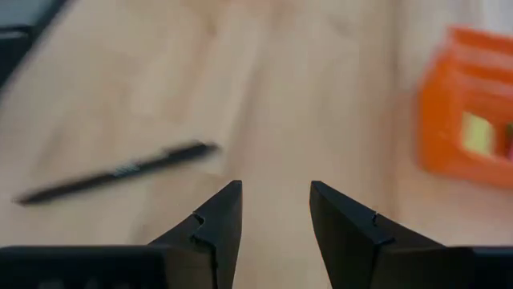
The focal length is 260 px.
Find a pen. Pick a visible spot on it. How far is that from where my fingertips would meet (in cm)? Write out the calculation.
Where the fingertips would meet: pixel (280, 191), depth ≈ 10.9 cm
Pen: pixel (121, 172), depth ≈ 19.3 cm
Forward = object depth - fingertip depth = 19.3 - 10.9 = 8.4 cm
Right of the fingertips ≈ -10.9 cm
Down from the fingertips ≈ 0.0 cm
Straight-line distance = sqrt(forward^2 + right^2 + down^2) = sqrt(8.4^2 + (-10.9)^2 + 0.0^2) = 13.8 cm
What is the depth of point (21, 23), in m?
0.242
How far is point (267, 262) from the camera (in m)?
0.179
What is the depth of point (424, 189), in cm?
20.6
